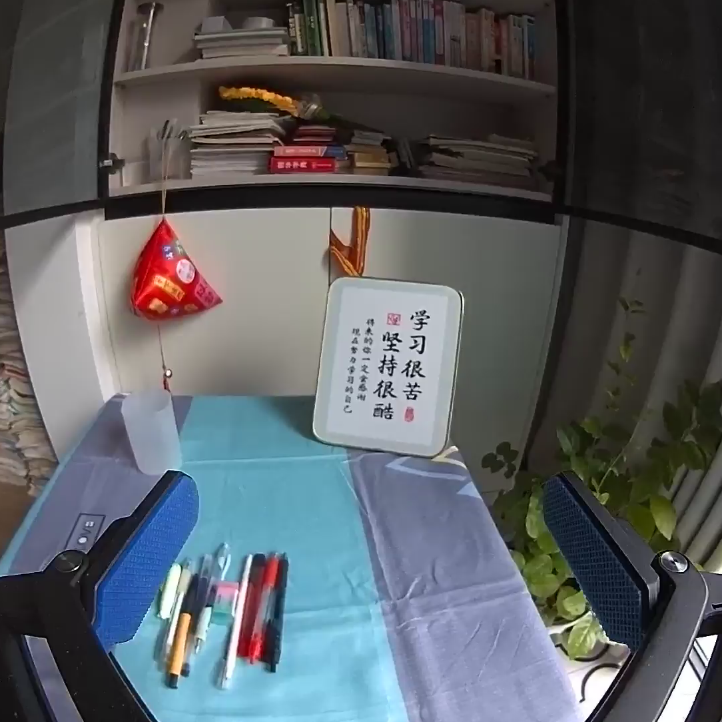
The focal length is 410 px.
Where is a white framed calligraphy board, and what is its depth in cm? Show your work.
Pixel: (391, 336)
Opposite edges: (378, 450), (398, 281)
Apparent size = sqrt((398 - 378)^2 + (450 - 281)^2) = 170 px
Physical size: about 23.7 cm
Depth = focal length * physical size / apparent size = 410 * 23.7 / 170 = 57.2 cm
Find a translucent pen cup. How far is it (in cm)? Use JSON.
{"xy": [147, 411], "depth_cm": 48.8}
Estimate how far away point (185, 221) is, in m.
0.744
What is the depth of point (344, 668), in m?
0.269
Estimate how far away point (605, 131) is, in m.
0.661
